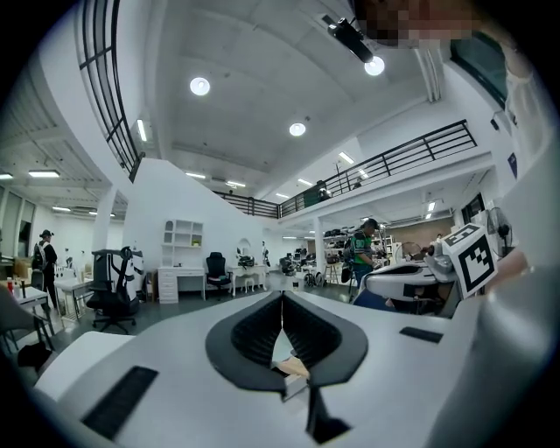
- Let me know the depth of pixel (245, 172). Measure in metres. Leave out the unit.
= 7.36
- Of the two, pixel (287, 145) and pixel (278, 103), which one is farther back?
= pixel (287, 145)
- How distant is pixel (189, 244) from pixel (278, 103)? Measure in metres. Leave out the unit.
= 5.13
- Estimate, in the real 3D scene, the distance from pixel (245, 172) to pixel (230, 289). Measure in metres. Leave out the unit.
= 6.36
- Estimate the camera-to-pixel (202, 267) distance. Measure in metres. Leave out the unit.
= 3.05
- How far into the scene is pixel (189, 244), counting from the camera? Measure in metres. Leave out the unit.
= 2.91
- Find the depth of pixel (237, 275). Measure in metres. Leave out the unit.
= 3.20
